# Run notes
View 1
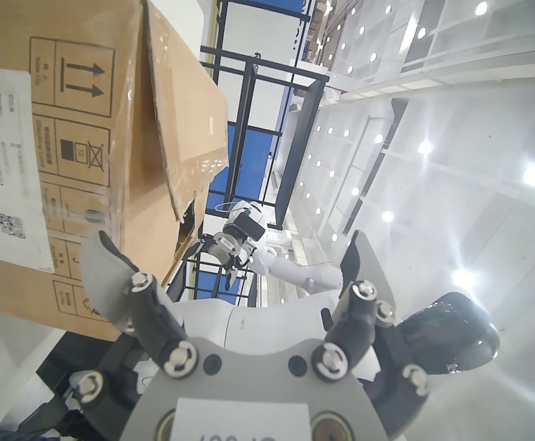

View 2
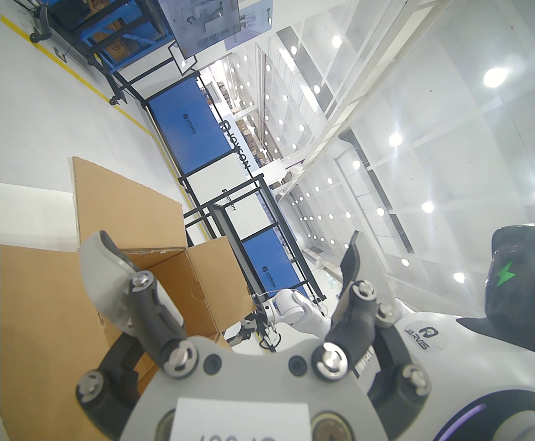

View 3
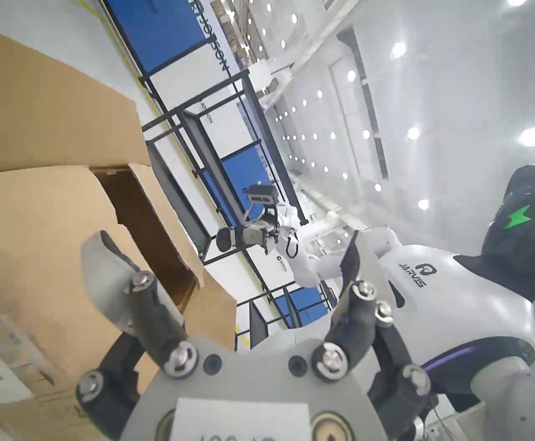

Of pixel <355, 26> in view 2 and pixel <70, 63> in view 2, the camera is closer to pixel <70, 63> in view 2.
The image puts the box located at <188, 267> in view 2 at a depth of 19.9 inches.
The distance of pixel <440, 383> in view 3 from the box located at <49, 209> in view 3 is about 24.0 inches.
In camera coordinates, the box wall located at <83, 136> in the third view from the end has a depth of 4.1 inches.
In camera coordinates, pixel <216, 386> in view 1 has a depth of 2.0 inches.
